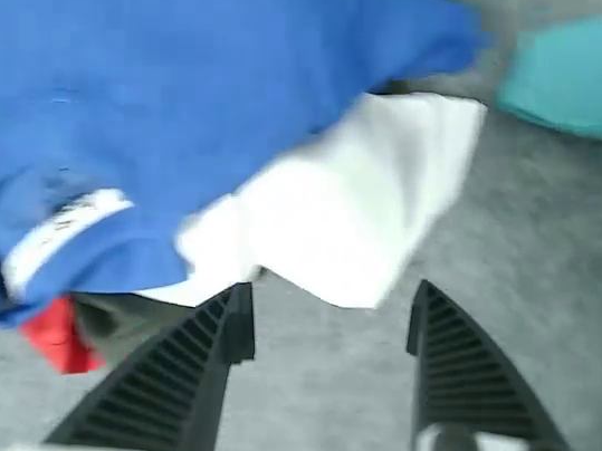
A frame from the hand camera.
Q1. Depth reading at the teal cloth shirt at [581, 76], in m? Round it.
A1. 0.27

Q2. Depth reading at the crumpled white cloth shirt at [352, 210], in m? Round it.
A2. 0.21

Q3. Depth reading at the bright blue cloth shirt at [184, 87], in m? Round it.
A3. 0.16

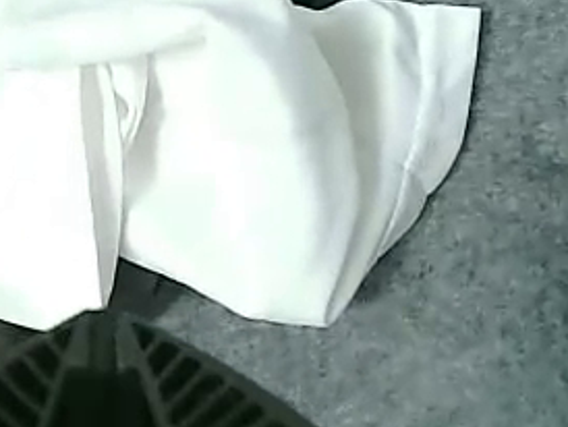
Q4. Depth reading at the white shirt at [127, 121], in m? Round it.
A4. 0.26

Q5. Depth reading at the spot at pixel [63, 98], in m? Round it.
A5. 0.25

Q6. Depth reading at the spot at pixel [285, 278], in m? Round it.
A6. 0.27

